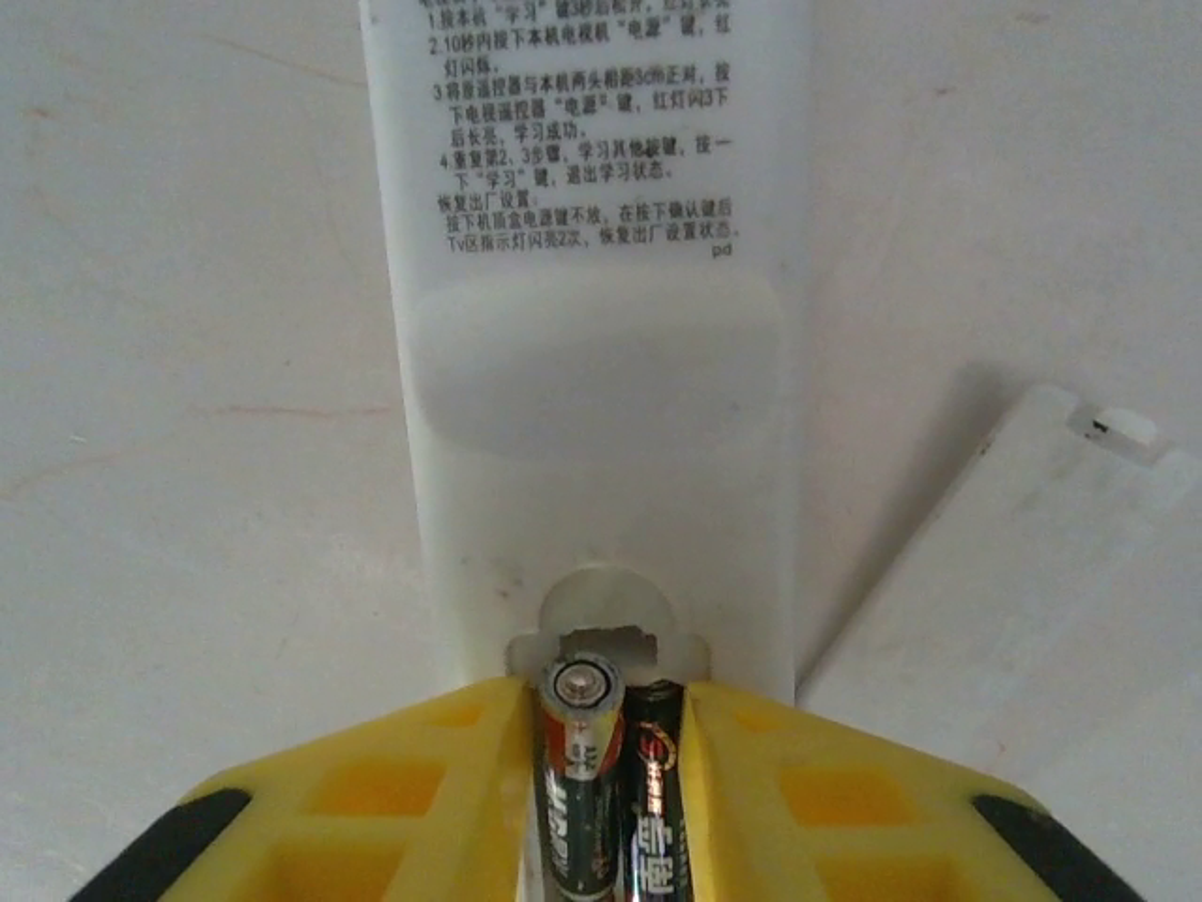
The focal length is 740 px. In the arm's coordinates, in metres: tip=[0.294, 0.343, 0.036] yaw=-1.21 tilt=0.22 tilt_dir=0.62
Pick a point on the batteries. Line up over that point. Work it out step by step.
Batteries: pixel (609, 799)
Where the gripper would land: (607, 715)
Gap right in the image ≈ 0.000 m
Gap up in the image ≈ -0.008 m
Image right, in the arm's axes = (cos(yaw), sin(yaw)) = (cos(-1.21), sin(-1.21)) = (0.353, -0.936)
Image up, in the arm's axes = (-sin(yaw), cos(yaw)) = (0.936, 0.353)
Move = gap right * image right + gap up * image up = 0.000 * (0.353, -0.936) + (-0.008) * (0.936, 0.353) = (-0.007, -0.003) m
New position = tip + move = (0.294, 0.343) + (-0.007, -0.003) = (0.287, 0.340) m
Length of the move = sqrt((-0.007)^2 + (-0.003)^2) = 0.008 m
Lined up before moving (within 0.02 m)? 0.008 < 0.02, so yes
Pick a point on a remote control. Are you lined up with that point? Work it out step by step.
Remote control: pixel (598, 376)
Where the gripper would land: (607, 715)
Gap right in the image ≈ -0.002 m
Gap up in the image ≈ 0.043 m
Image right, in the arm's axes = (cos(yaw), sin(yaw)) = (cos(-1.21), sin(-1.21)) = (0.353, -0.936)
Image up, in the arm's axes = (-sin(yaw), cos(yaw)) = (0.936, 0.353)
Move = gap right * image right + gap up * image up = -0.002 * (0.353, -0.936) + 0.043 * (0.936, 0.353) = (0.040, 0.017) m
New position = tip + move = (0.294, 0.343) + (0.040, 0.017) = (0.334, 0.360) m
Length of the move = sqrt(0.040^2 + 0.017^2) = 0.043 m
Lined up (within 0.02 m)? 0.043 >= 0.02, so no
